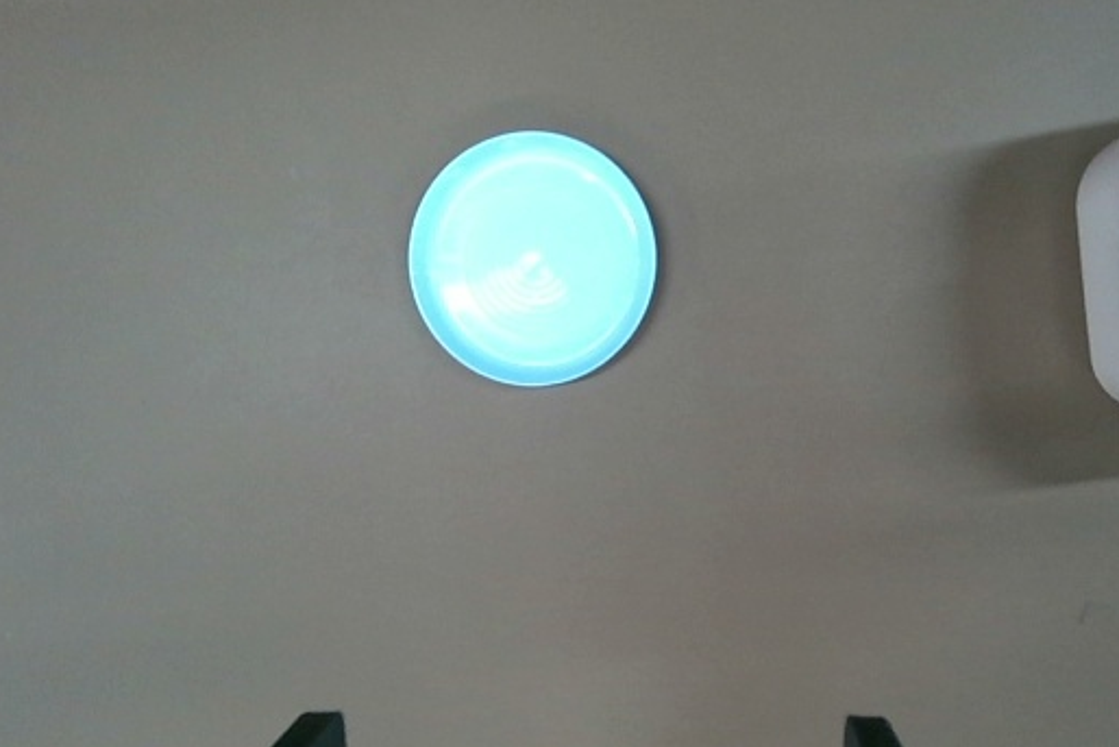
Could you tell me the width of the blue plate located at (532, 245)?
Roughly 0.185 metres.
